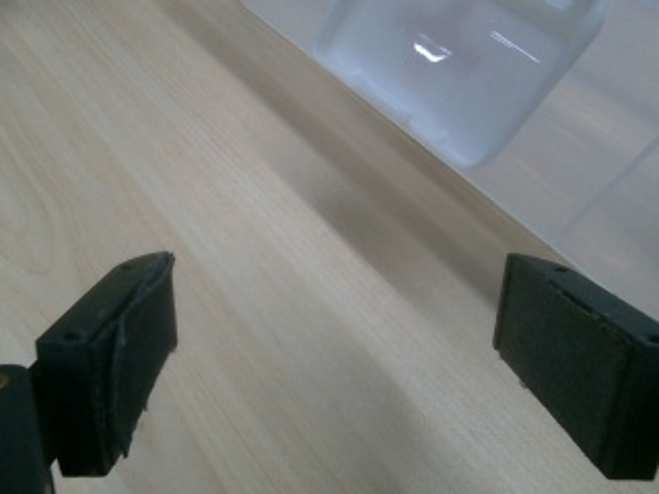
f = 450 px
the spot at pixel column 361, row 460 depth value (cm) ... 14.1
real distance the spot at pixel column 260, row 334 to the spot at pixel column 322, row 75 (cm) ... 12.8
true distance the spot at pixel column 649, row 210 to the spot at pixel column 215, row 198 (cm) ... 17.4
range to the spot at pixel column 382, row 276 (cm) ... 16.9
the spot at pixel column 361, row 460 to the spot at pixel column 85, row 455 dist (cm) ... 9.6
